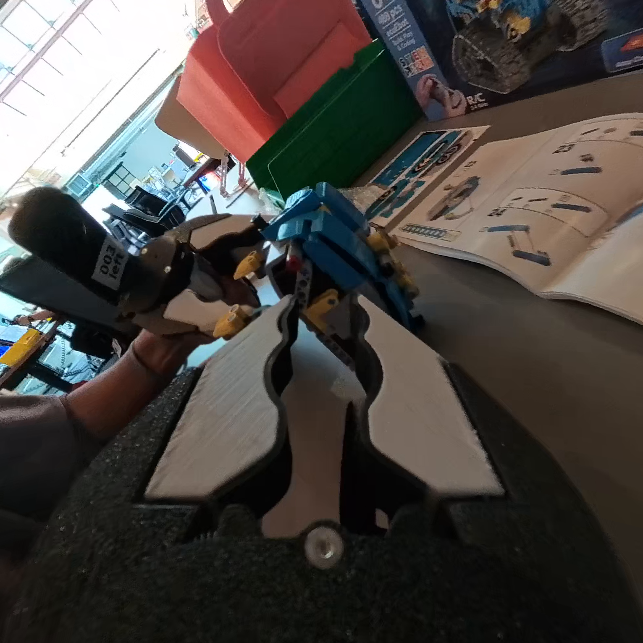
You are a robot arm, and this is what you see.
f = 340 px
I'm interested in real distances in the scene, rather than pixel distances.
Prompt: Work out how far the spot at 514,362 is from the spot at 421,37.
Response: About 37.9 cm.

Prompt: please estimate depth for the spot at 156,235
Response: About 307.3 cm.

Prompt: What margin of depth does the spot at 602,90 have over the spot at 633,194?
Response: About 8.8 cm.

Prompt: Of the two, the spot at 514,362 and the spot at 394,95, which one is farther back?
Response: The spot at 394,95.

